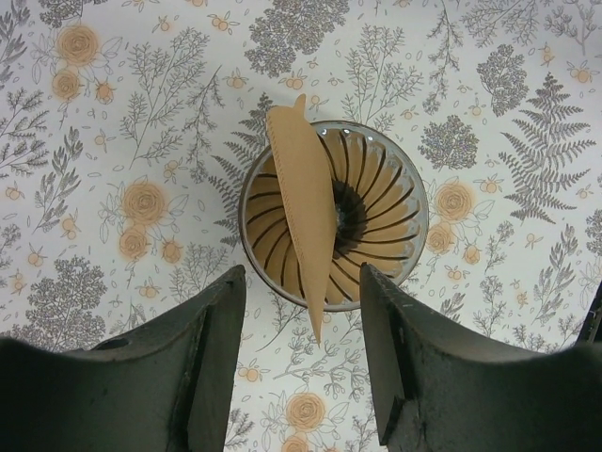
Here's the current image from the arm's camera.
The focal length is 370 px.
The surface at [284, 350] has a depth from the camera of 371 millimetres.
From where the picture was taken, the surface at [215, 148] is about 371 millimetres away.
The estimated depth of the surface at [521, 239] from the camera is 381 millimetres.
